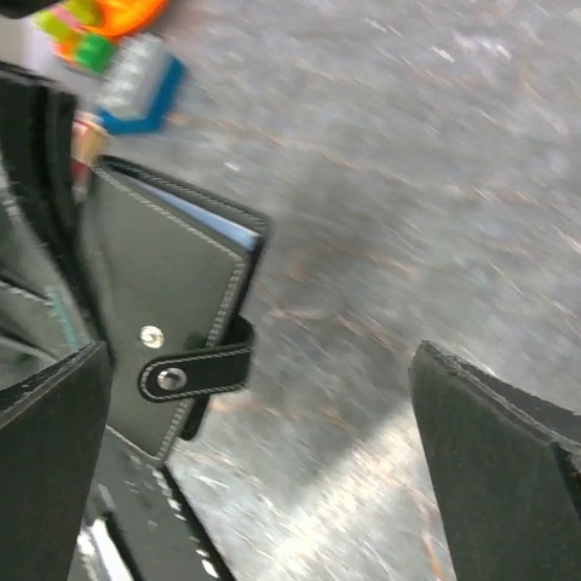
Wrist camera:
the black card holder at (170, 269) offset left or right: left by 3 cm
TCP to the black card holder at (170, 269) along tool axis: 4 cm
